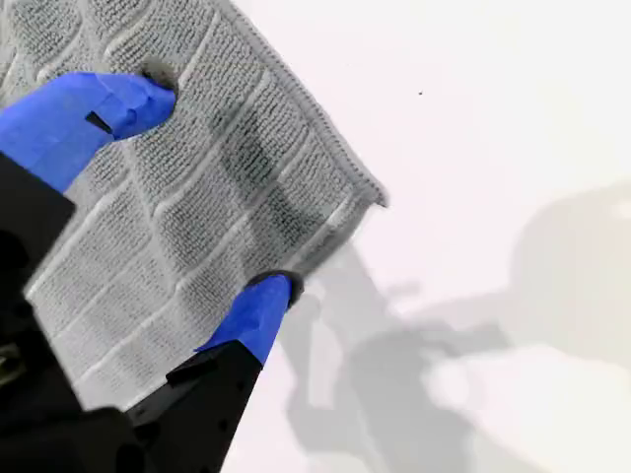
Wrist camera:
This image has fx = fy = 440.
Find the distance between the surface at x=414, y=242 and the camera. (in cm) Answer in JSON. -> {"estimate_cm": 15}
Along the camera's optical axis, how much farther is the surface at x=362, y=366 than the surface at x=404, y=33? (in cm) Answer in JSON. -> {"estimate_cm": 4}
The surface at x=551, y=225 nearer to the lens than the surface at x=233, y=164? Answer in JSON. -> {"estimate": true}
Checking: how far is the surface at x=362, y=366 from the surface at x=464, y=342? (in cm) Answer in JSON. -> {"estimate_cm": 4}
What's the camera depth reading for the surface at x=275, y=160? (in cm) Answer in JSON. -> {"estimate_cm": 16}
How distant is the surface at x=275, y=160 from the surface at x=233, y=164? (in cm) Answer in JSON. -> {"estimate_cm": 2}
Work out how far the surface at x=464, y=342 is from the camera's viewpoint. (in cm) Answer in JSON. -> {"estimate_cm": 15}
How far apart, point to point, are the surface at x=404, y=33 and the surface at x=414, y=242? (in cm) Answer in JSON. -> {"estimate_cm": 7}
